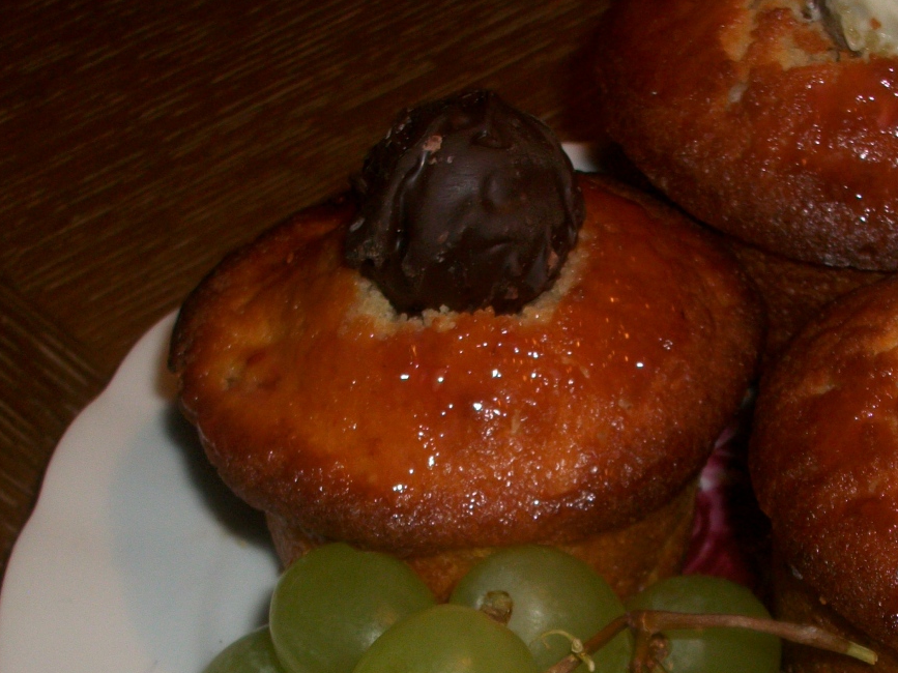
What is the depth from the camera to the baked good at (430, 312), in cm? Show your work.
Opposite edges: (171, 342), (761, 342)
Actual span parallel to the image plane ≈ 8.5 cm
Span in the image = 761 − 171 = 590 px
Focal length ≈ 1660 px
Distance = focal length × actual span / span in the image = 1660 × 8.5 / 590 = 23.9 cm
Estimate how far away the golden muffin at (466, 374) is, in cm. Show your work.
Opposite edges: (169, 349), (760, 349)
Actual span parallel to the image plane ≈ 8.5 cm
Span in the image = 760 − 169 = 591 px
Distance = focal length × actual span / span in the image = 1660 × 8.5 / 591 = 23.9 cm
